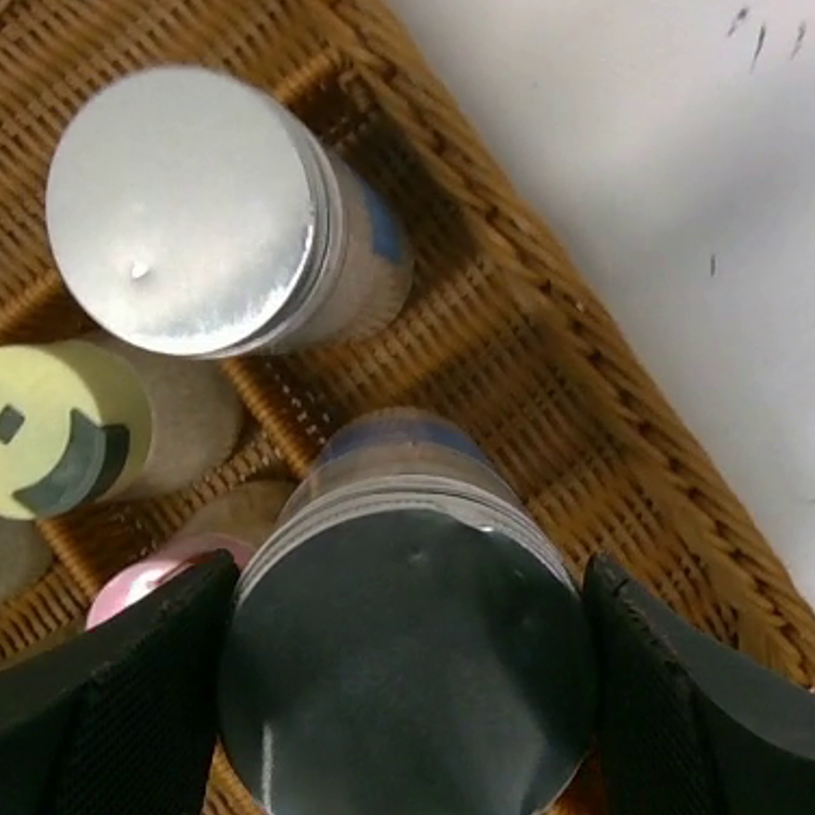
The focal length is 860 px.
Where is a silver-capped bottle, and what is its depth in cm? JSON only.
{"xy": [406, 699], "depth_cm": 12.4}
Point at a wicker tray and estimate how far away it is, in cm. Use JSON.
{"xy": [681, 503], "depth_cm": 26.9}
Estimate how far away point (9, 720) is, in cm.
7.6
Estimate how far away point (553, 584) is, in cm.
12.5
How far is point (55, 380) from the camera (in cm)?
22.3
